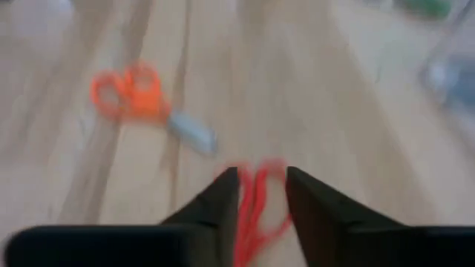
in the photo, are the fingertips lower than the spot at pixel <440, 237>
no
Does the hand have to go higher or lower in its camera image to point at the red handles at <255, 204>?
down
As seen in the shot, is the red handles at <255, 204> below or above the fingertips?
below
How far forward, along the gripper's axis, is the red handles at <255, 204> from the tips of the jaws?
5 centimetres
